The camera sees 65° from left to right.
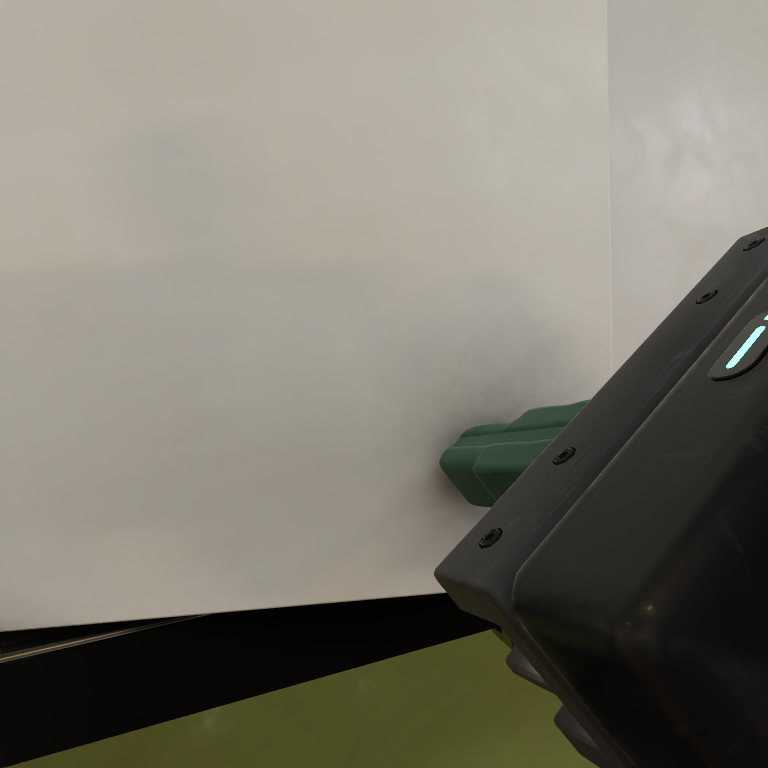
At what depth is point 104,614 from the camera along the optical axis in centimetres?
21.2

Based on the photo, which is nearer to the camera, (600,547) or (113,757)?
(600,547)

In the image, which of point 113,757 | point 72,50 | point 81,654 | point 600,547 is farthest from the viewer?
point 113,757

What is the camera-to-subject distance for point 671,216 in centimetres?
34.7

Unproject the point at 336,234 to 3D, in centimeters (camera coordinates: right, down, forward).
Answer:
(-1.6, -4.9, 19.9)

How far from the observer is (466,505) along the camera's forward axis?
213mm

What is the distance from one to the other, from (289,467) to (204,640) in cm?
7.6

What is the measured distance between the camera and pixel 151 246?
0.644 feet

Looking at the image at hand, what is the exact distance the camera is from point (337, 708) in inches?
27.04

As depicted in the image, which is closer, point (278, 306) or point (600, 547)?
point (600, 547)

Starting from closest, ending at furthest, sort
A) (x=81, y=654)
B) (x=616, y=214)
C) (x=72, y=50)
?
1. (x=72, y=50)
2. (x=81, y=654)
3. (x=616, y=214)

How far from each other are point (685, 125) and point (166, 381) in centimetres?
31.8

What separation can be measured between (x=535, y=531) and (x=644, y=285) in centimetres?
29.3

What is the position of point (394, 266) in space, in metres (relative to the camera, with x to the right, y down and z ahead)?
(0.003, -0.039, 0.201)

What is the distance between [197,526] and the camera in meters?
0.21

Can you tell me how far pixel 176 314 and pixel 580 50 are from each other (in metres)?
0.16

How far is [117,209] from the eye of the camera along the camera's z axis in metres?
0.19

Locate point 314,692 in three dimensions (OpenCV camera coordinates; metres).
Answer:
(-0.077, 0.344, 0.675)

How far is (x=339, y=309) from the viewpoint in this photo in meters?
0.20

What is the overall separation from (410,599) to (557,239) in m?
0.15

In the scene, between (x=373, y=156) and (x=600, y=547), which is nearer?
(x=600, y=547)

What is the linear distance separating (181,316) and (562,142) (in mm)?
138

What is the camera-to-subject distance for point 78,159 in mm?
192
